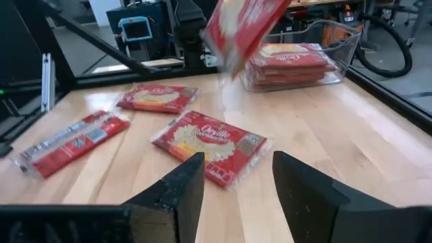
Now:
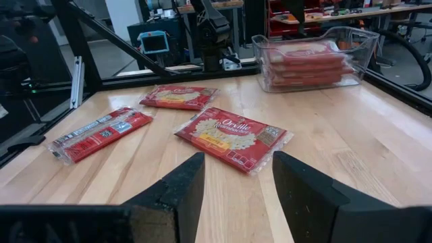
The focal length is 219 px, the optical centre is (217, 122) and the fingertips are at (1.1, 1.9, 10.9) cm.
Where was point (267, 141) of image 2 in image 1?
[246, 151]
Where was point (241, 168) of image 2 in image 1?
[219, 183]
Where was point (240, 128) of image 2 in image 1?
[219, 136]
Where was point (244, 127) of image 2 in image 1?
[224, 134]
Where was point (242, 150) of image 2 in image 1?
[220, 162]
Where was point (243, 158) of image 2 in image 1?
[221, 171]
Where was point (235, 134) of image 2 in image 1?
[214, 143]
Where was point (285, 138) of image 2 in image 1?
[264, 146]
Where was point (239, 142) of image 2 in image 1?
[217, 152]
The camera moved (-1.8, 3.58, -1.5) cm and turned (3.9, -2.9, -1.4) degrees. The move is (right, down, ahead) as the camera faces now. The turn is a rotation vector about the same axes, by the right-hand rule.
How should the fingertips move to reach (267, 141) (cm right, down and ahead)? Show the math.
Same point in image 1: (246, 151)
Lens distortion: small
With the camera's turn undone = (246, 151) rotated by (-3.9, 2.9, 1.4) degrees = (257, 167)
Shift in y = 167 − 141 = 26 px
Pixels from centre = 167 − 122 = 45 px
Depth = (focal length × move down − pixels from centre × move ahead) / shift = (219 × 3.58 − 45 × (-1.5)) / 26 = (784.02 − (-67.5)) / 26 = 851.52 / 26 = 32.8 cm
Right of the camera = (x − centre x) × depth / focal length = (267 − 217) × 32.8 / 219 = 7.5 cm
Down from the camera = (y − centre y) × depth / focal length = (141 − 122) × 32.8 / 219 = 2.8 cm
From the fingertips = (right, down, depth) − fingertips = (7.5, 2.8, 32.8) − (1.1, 1.9, 10.9) = (6.4, 0.9, 21.9) cm
Is that point where the fingertips would close? no
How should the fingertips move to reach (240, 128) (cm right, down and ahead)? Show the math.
Same point in image 1: (219, 136)
Lens distortion: small
With the camera's turn undone = (219, 136) rotated by (-3.9, 2.9, 1.4) degrees = (230, 151)
Shift in y = 151 − 128 = 23 px
Pixels from centre = 151 − 122 = 29 px
Depth = (focal length × move down − pixels from centre × move ahead) / shift = (219 × 3.58 − 29 × (-1.5)) / 23 = (784.02 − (-43.5)) / 23 = 827.52 / 23 = 36.0 cm
Right of the camera = (x − centre x) × depth / focal length = (240 − 217) × 36.0 / 219 = 3.8 cm
Down from the camera = (y − centre y) × depth / focal length = (128 − 122) × 36.0 / 219 = 1.0 cm
From the fingertips = (right, down, depth) − fingertips = (3.8, 1.0, 36.0) − (1.1, 1.9, 10.9) = (2.7, -0.9, 25.1) cm
Is that point where the fingertips would close? no
